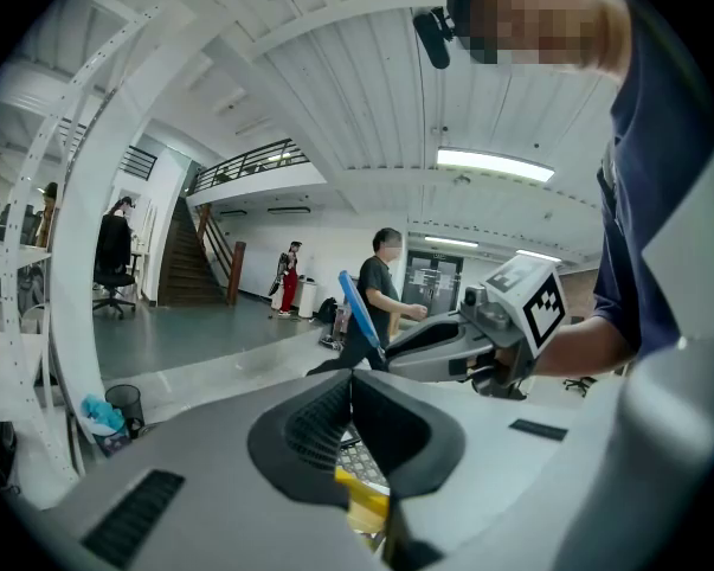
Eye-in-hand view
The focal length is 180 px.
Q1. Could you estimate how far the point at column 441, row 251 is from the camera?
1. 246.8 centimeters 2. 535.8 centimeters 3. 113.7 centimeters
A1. 2. 535.8 centimeters

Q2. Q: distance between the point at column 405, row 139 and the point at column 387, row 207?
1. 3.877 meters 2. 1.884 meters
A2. 2. 1.884 meters

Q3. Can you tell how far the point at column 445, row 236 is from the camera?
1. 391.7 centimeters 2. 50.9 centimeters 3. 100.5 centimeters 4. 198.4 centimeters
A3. 1. 391.7 centimeters

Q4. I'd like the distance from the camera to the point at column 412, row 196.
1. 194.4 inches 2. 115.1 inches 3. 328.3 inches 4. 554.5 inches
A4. 2. 115.1 inches

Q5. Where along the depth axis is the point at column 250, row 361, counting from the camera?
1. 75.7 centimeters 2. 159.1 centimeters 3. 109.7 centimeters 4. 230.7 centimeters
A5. 2. 159.1 centimeters

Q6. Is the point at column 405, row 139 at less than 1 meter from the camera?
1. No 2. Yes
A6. 1. No

